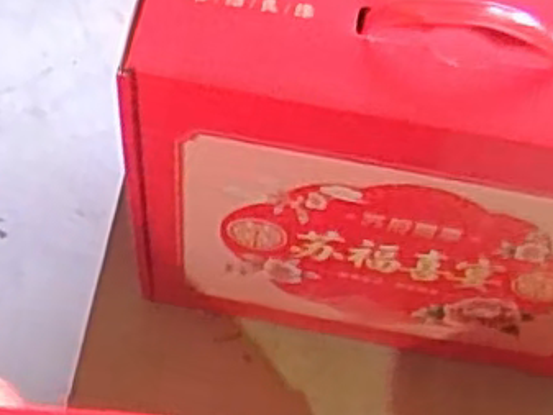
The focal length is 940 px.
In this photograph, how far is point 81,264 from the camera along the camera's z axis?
5.205ft

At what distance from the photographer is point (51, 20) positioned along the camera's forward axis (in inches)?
66.54

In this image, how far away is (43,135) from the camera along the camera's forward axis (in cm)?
156.2

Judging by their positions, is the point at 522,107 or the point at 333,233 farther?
the point at 333,233

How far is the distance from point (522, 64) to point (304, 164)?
123 millimetres

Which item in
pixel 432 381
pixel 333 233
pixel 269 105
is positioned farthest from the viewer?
pixel 432 381

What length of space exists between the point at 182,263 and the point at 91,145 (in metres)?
0.957

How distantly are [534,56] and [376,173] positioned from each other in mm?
98

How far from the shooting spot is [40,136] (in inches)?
61.45

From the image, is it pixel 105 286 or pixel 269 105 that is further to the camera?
pixel 105 286

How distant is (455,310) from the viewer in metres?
0.630

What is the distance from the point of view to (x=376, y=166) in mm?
509

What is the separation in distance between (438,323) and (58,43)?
1.182 meters

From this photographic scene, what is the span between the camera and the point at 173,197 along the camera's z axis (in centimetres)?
56.6

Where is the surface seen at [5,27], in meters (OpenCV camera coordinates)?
(-0.483, -0.320, 1.702)

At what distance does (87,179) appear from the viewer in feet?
5.096

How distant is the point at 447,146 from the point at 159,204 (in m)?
0.184

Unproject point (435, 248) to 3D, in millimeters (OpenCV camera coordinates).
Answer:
(95, 25, 568)

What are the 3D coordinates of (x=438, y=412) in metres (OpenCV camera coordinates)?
(0.118, 0.149, 0.679)

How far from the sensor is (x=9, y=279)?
159.2cm

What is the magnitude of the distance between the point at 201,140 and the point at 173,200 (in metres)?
0.066

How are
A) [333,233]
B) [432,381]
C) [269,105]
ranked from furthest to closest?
[432,381] > [333,233] > [269,105]
